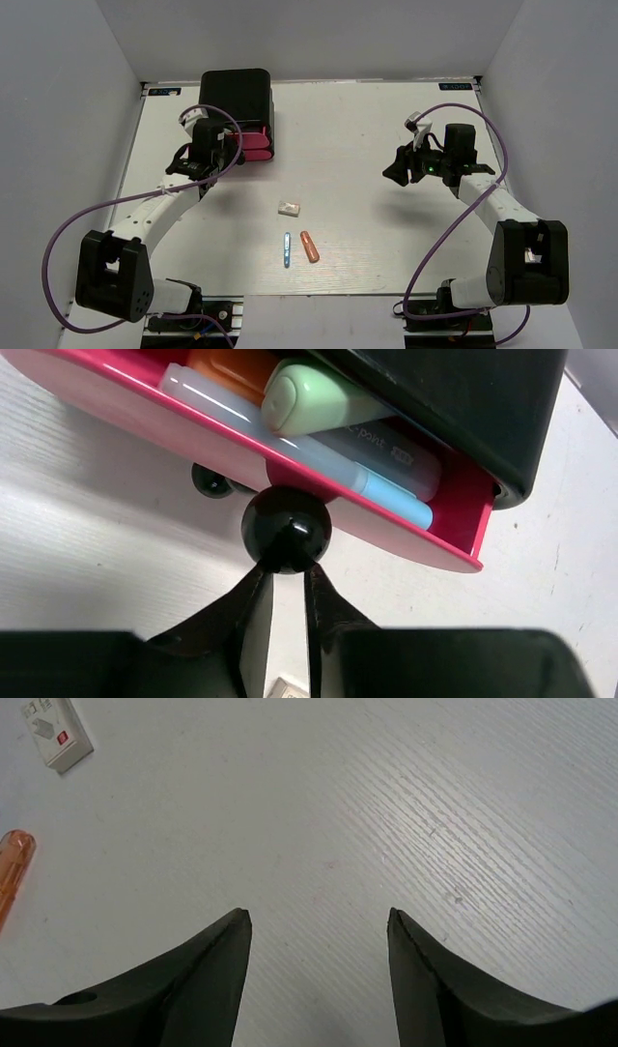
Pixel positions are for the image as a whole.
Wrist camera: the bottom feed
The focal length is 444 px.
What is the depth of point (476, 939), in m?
0.240
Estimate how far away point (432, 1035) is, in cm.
8.3
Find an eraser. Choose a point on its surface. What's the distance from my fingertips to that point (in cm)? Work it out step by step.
Where the fingertips would meet: pixel (318, 921), depth ~ 14.9 cm
Eraser: pixel (56, 728), depth ~ 30.8 cm
Forward = object depth - fingertip depth = 30.8 - 14.9 = 15.9 cm
Right of the fingertips ~ -19.1 cm
Down from the fingertips ~ -11.7 cm
Total distance = sqrt(forward**2 + right**2 + down**2) = sqrt(15.9**2 + (-19.1)**2 + (-11.7)**2) = 27.5 cm
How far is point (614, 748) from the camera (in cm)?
24.0
